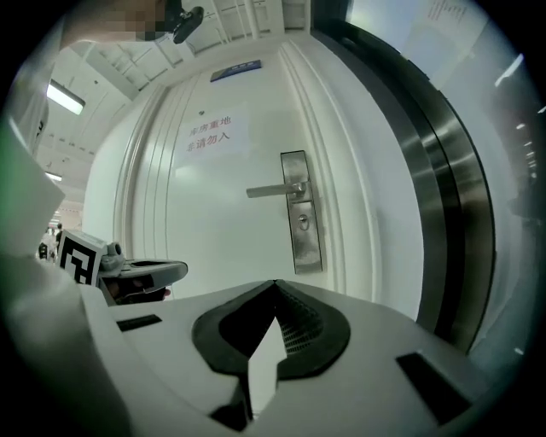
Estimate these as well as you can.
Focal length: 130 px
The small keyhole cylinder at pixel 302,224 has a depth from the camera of 31.7 cm.
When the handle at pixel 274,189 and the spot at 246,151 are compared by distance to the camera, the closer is the handle at pixel 274,189.
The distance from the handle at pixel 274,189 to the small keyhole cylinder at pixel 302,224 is 11.2 cm.
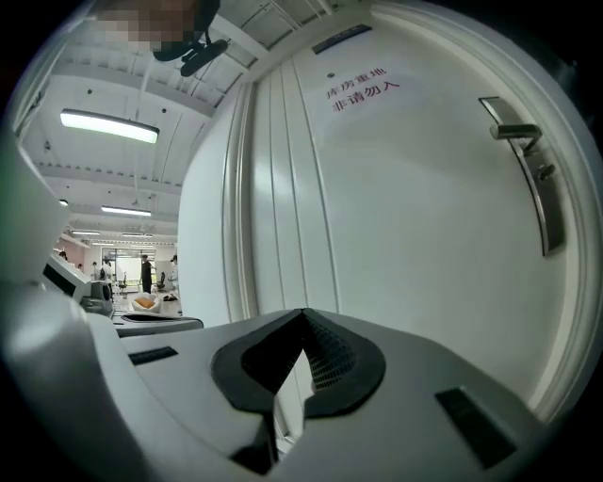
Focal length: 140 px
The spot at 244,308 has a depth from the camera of 42.7 cm.
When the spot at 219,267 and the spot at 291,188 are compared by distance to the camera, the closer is the spot at 291,188.
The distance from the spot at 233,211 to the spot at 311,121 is 39.4 cm.
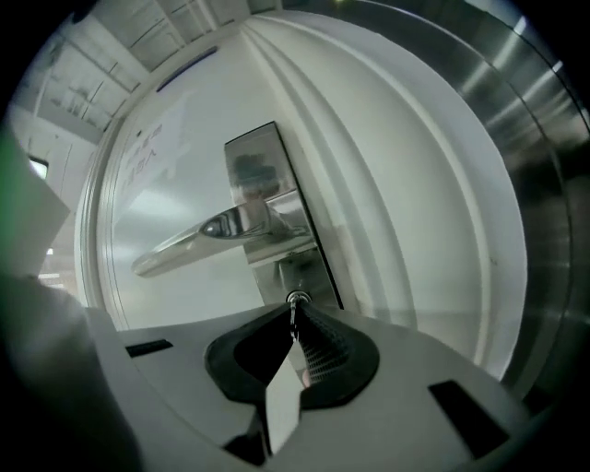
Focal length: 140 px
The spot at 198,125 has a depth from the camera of 16.3 cm.
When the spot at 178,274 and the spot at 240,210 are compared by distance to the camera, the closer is the spot at 240,210.
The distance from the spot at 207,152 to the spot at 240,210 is 15.8 cm.
